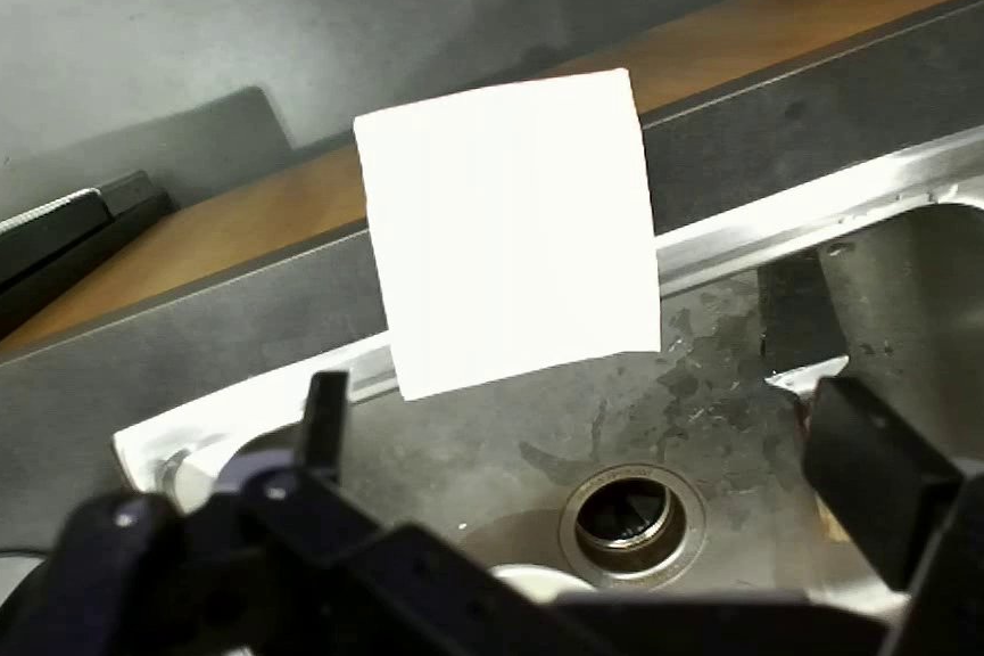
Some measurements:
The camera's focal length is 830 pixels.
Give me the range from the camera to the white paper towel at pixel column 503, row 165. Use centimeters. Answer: 42.5 centimeters
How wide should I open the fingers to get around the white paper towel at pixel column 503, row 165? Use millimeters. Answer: 142 millimeters
